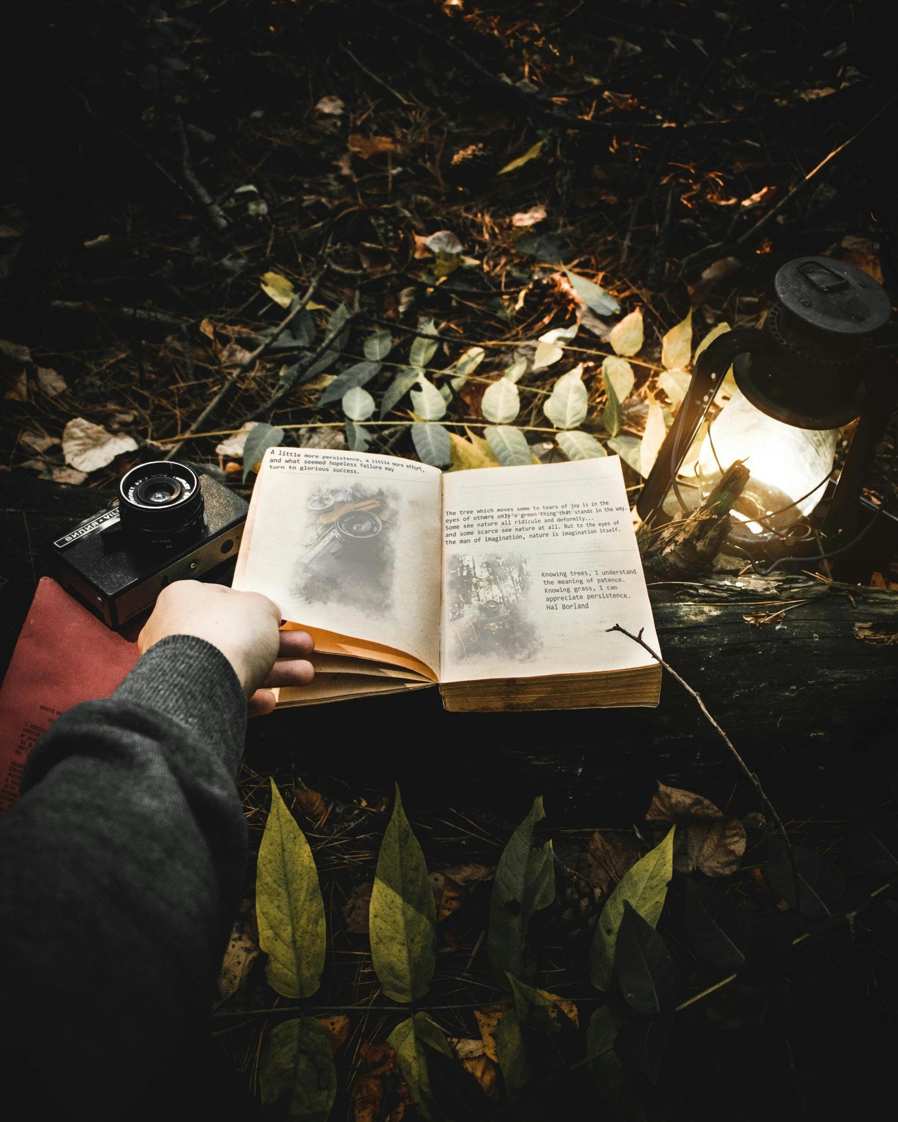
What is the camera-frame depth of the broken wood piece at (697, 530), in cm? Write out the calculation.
Opposite edges: (642, 561), (749, 478)
Real size parallel to the image plane: about 8.8 cm
Size in pixels = sqrt((749 - 642)^2 + (561 - 478)^2) = 135 px
Focal length: about 1000 px
Distance from the camera = focal length * real size / size in pixels = 1000 * 8.8 / 135 = 65.2 cm
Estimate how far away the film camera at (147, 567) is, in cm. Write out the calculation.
Opposite edges: (70, 592), (236, 494)
Real size parallel to the image plane: about 11.8 cm
Size in pixels = sqrt((236 - 70)^2 + (592 - 494)^2) = 193 px
Distance from the camera = focal length * real size / size in pixels = 1000 * 11.8 / 193 = 61.1 cm
